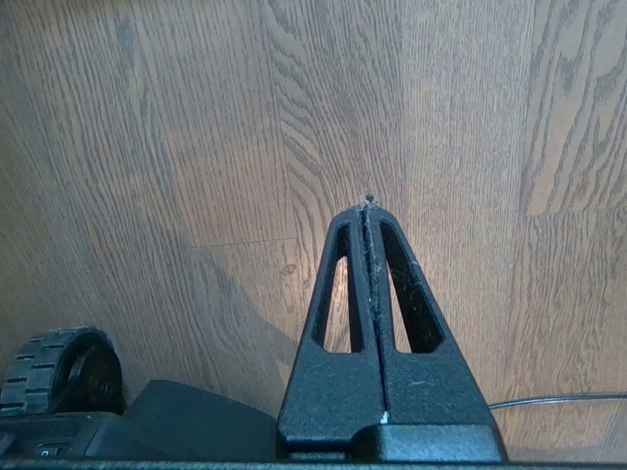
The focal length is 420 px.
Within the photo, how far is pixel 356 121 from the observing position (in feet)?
1.406

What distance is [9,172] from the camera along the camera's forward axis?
1.524ft

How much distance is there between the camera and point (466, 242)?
47.0 cm

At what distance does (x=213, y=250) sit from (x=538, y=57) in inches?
15.63

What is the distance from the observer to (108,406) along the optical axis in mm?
522

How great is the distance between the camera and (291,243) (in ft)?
1.587

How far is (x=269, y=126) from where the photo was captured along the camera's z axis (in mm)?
435

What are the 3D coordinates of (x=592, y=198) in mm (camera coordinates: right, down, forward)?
(305, -40, 446)

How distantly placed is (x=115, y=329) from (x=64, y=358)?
88 millimetres

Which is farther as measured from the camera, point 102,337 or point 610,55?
point 102,337

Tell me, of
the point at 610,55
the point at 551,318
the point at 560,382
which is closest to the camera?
the point at 610,55

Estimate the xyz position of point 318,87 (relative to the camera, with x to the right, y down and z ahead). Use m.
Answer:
(0.005, -0.146, 0.418)

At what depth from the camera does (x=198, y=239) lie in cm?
48.8

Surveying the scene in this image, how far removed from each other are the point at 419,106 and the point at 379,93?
43 millimetres

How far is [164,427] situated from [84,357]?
120 millimetres

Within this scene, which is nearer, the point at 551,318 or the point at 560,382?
the point at 551,318

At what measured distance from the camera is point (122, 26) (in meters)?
0.403

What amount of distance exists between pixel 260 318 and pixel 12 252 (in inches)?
11.85

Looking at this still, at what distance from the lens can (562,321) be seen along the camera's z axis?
503 millimetres

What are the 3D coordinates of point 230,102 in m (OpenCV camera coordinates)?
(-0.085, -0.134, 0.428)

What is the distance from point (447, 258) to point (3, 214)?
0.508 meters

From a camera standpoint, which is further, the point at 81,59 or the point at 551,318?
the point at 551,318

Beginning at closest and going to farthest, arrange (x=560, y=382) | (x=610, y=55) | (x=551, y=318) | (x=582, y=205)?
1. (x=610, y=55)
2. (x=582, y=205)
3. (x=551, y=318)
4. (x=560, y=382)
